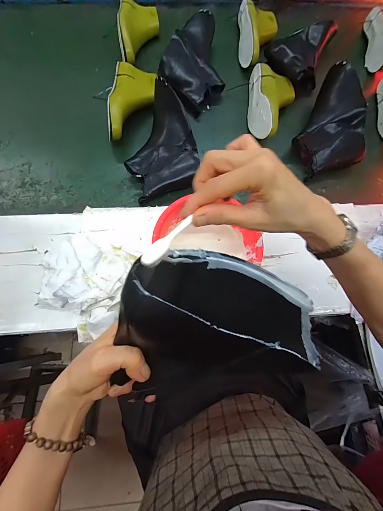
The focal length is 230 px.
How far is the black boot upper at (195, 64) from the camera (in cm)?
61.3
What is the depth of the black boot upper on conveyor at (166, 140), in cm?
53.1
